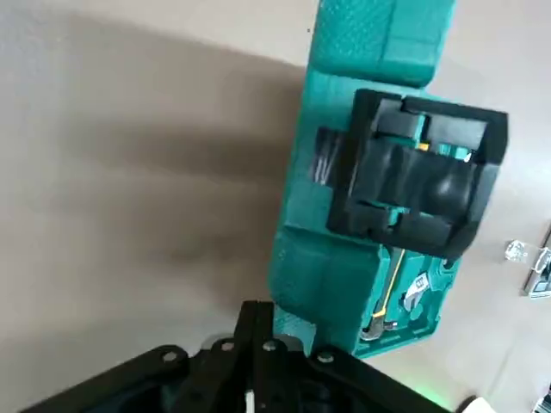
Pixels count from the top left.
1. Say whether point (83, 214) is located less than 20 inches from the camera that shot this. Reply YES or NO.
YES
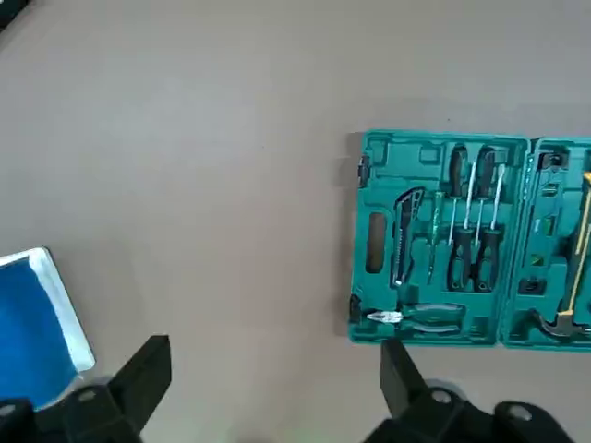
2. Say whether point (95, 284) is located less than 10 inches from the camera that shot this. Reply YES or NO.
NO
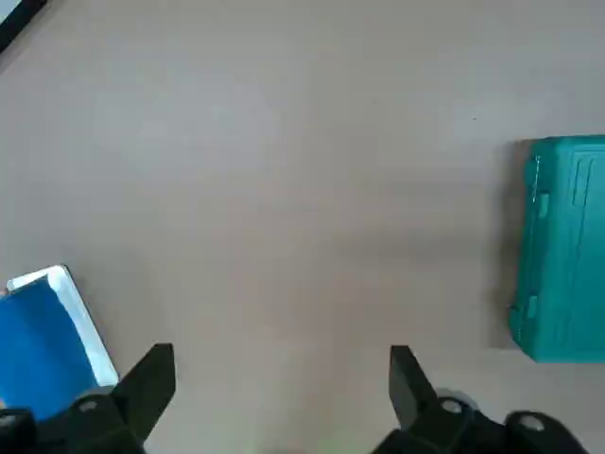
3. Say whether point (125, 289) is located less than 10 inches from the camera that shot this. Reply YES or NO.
NO
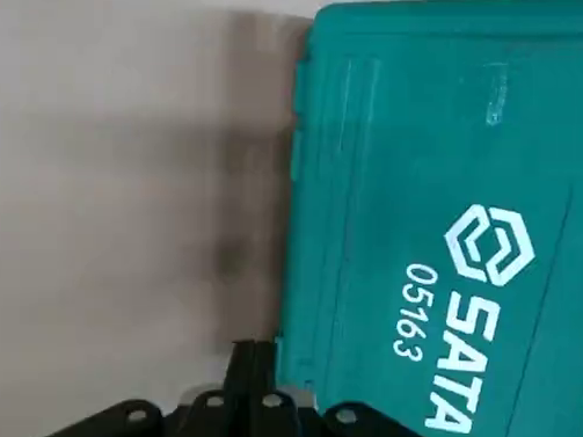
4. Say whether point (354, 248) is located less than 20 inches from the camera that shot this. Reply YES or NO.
YES
